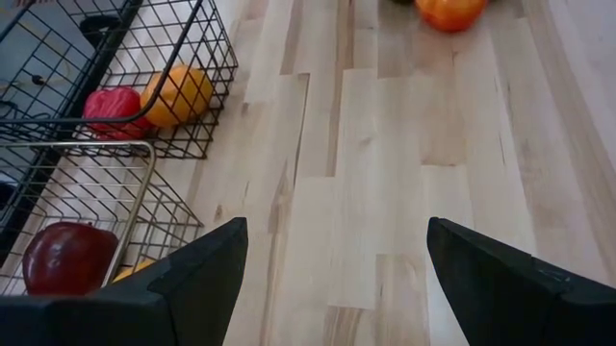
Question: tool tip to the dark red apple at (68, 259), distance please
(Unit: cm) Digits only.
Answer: 30.0

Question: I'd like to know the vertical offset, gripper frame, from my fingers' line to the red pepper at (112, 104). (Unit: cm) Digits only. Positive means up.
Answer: +0.9

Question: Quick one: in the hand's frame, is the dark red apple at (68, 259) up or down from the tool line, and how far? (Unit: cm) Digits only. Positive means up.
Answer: -11.5

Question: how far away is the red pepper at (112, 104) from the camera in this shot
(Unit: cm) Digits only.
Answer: 37.3

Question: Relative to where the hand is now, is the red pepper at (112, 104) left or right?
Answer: left

